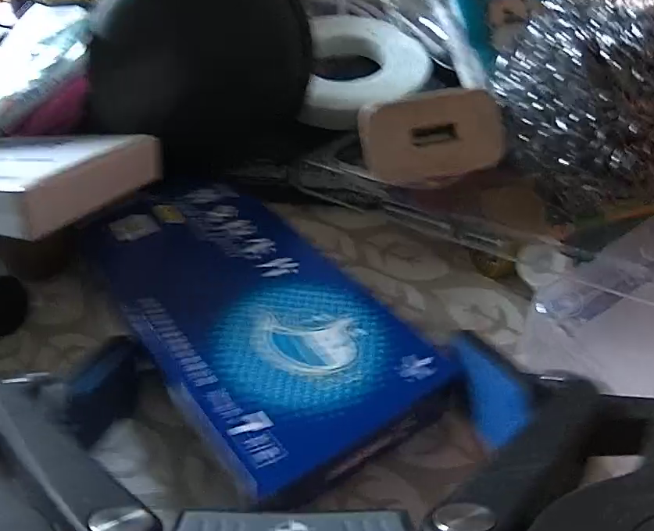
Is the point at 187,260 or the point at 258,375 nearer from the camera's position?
the point at 258,375

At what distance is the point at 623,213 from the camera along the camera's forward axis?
0.16 metres

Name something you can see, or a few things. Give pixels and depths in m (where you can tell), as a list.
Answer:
- tape roll (359, 69)
- white charger (433, 140): 0.152 m
- steel scourer (601, 116): 0.133 m
- blue medicine box (280, 331): 0.140 m

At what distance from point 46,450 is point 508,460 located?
64mm

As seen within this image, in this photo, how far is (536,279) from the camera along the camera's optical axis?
161 mm

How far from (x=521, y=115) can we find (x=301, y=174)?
78 mm

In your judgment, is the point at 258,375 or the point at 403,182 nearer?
the point at 258,375

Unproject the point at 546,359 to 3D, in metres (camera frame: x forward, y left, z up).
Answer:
(0.155, -0.061, -0.027)

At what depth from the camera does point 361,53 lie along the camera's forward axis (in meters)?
0.23

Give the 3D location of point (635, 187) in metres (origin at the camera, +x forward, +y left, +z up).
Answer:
(0.137, -0.081, 0.019)

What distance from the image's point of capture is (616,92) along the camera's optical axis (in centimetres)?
13.1

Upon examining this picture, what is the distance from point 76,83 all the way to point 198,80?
4.6 cm

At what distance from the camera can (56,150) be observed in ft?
0.52

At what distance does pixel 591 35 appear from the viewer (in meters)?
0.14

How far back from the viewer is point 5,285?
0.14 meters

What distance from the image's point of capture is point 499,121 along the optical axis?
0.487 feet

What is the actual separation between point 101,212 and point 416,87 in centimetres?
11.7

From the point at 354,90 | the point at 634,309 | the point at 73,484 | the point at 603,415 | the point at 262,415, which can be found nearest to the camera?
the point at 73,484
